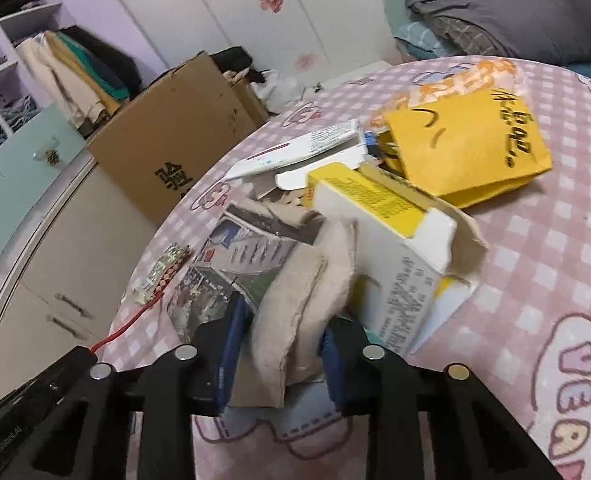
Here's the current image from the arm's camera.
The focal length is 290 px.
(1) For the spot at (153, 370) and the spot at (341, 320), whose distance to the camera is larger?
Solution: Of the spot at (153, 370) and the spot at (341, 320), the more remote from the camera is the spot at (341, 320).
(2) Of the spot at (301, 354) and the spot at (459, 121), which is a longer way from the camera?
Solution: Depth comparison of the spot at (301, 354) and the spot at (459, 121): the farther is the spot at (459, 121).
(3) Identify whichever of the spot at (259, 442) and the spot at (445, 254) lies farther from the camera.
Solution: For the spot at (259, 442) versus the spot at (445, 254), the deeper object is the spot at (259, 442).
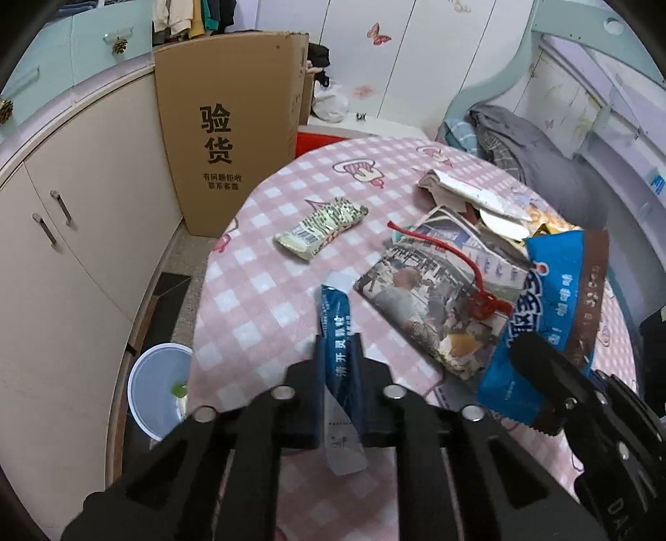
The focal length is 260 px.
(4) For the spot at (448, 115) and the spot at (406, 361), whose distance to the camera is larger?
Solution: Of the spot at (448, 115) and the spot at (406, 361), the more remote from the camera is the spot at (448, 115).
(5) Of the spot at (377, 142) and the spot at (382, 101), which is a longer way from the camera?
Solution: Depth comparison of the spot at (377, 142) and the spot at (382, 101): the farther is the spot at (382, 101).
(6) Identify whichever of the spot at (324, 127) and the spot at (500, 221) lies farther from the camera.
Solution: For the spot at (324, 127) versus the spot at (500, 221), the deeper object is the spot at (324, 127).
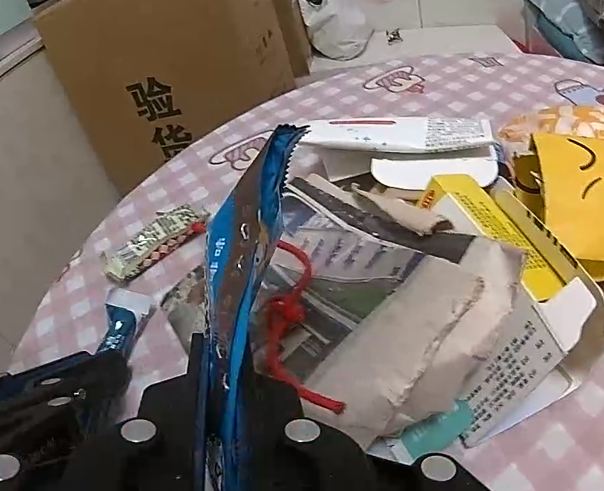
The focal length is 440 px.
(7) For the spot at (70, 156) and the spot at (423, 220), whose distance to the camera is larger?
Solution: Of the spot at (70, 156) and the spot at (423, 220), the more remote from the camera is the spot at (70, 156).
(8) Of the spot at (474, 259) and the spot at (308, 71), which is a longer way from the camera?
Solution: Depth comparison of the spot at (474, 259) and the spot at (308, 71): the farther is the spot at (308, 71).
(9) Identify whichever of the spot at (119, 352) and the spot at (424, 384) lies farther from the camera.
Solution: For the spot at (119, 352) versus the spot at (424, 384), the deeper object is the spot at (119, 352).
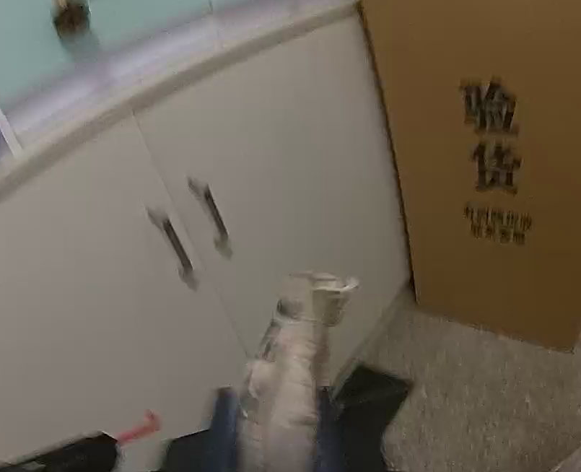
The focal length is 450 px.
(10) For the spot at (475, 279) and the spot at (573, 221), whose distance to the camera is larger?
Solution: Of the spot at (475, 279) and the spot at (573, 221), the more remote from the camera is the spot at (475, 279).
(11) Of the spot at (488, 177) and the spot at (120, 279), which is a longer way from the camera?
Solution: Depth comparison of the spot at (488, 177) and the spot at (120, 279): the farther is the spot at (488, 177).
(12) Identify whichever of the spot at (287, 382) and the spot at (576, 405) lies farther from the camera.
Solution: For the spot at (287, 382) versus the spot at (576, 405), the deeper object is the spot at (576, 405).
